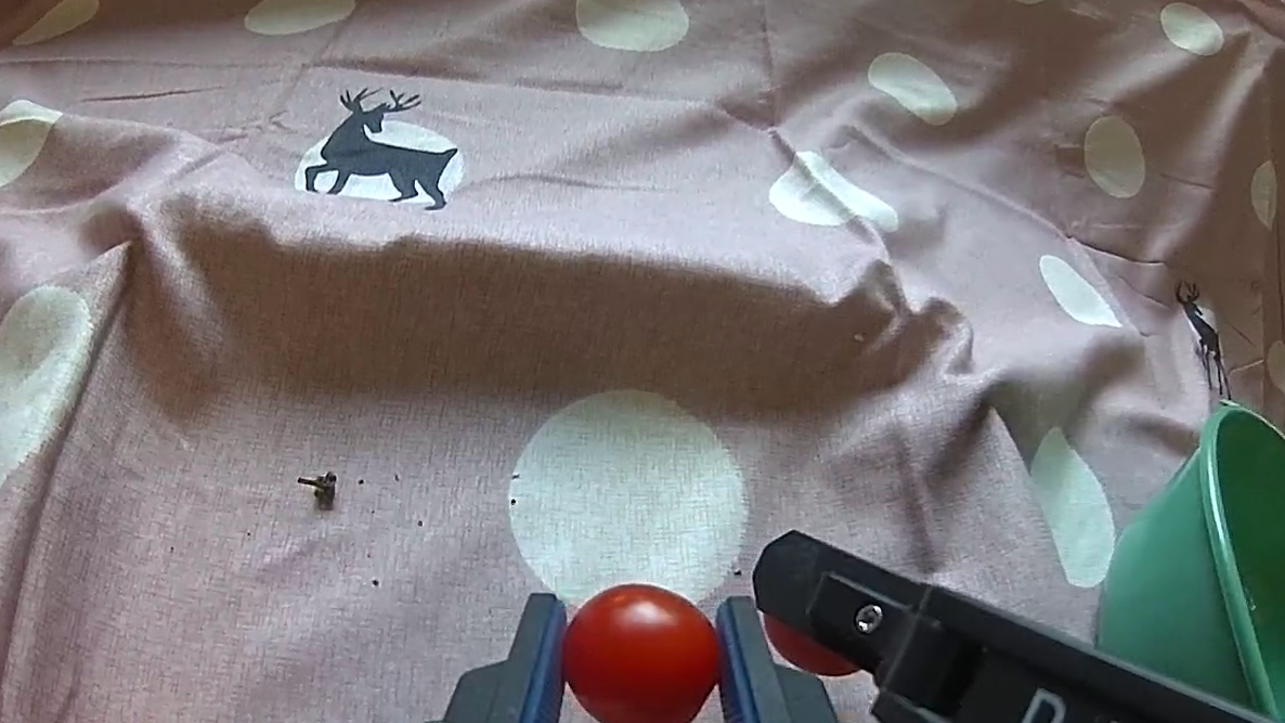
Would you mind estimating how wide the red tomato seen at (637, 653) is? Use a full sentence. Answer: Side to side, the width of the red tomato seen at (637, 653) is about 26 mm.
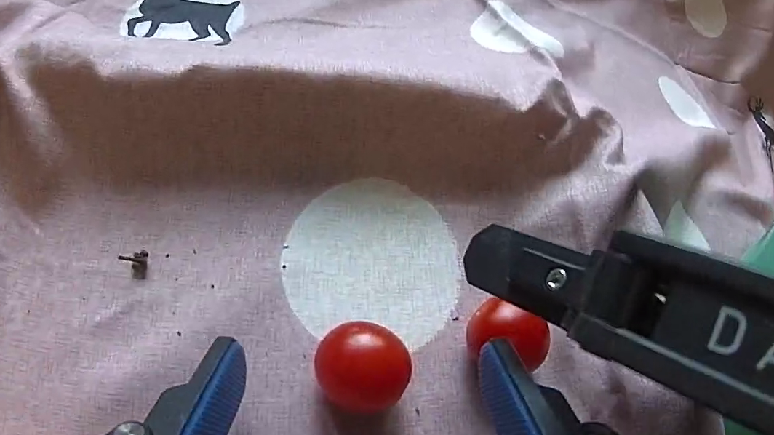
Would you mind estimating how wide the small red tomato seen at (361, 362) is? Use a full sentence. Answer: Side to side, the width of the small red tomato seen at (361, 362) is about 27 mm.
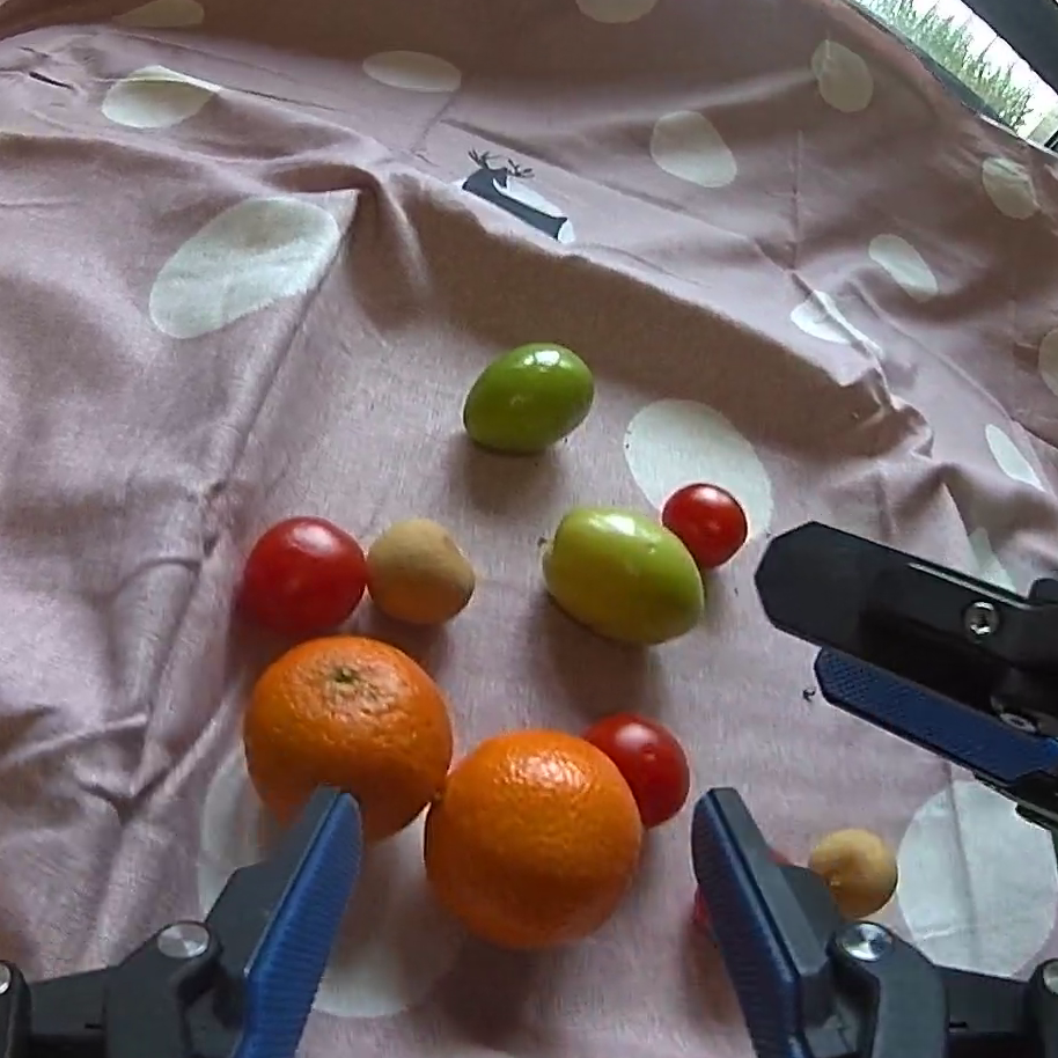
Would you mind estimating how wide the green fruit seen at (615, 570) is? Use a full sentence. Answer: Side to side, the width of the green fruit seen at (615, 570) is about 46 mm.
